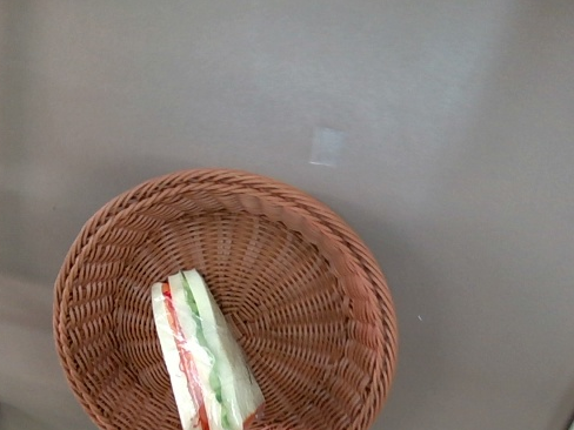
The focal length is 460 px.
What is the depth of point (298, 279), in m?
0.407
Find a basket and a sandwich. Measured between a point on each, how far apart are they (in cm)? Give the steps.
Basket: at (332, 237), depth ≈ 34.8 cm
Sandwich: at (202, 363), depth ≈ 35.5 cm
Offset across the image ≈ 13.9 cm
Depth offset = 35.5 - 34.8 = 0.7 cm
Total distance = √(offset across the image² + depth offset²) = √(13.9² + 0.7²) = 13.9 cm
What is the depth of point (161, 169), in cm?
40.3
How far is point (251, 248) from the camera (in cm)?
40.4
